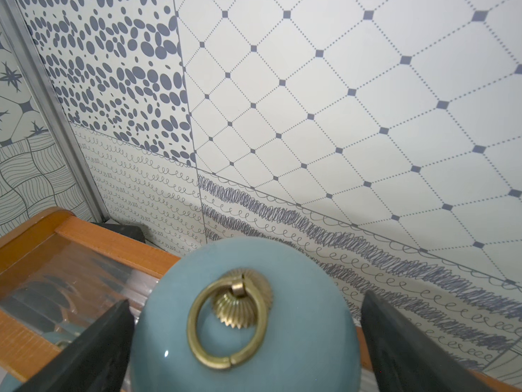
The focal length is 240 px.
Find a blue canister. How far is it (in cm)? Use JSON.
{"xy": [295, 351], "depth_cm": 7.3}
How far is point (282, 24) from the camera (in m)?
0.220
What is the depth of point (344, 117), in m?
0.229
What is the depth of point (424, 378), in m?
0.062
